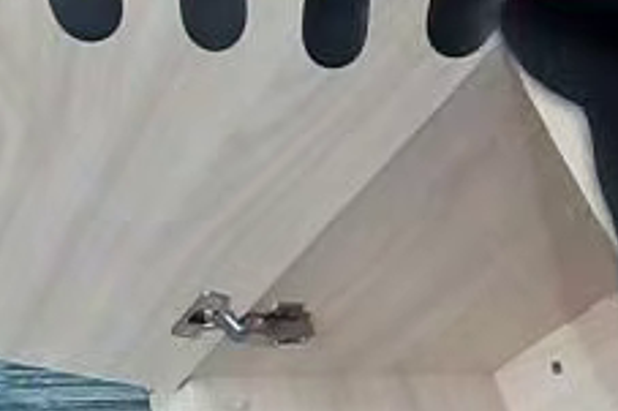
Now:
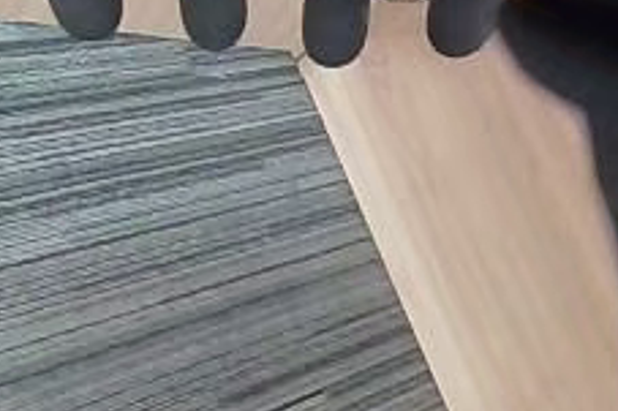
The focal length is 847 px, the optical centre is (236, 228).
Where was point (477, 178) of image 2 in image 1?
out of view
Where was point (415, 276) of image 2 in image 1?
out of view
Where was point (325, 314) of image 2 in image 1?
out of view
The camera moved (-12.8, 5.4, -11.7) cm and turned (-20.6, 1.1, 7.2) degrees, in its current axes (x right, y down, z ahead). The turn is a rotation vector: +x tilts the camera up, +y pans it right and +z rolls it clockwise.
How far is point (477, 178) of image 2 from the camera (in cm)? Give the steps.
Match in image 1: out of view, so can't triangulate
Depth by eye ≈ 69.2 cm
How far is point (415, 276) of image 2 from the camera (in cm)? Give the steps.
Match in image 1: out of view, so can't triangulate
Depth by eye ≈ 66.7 cm
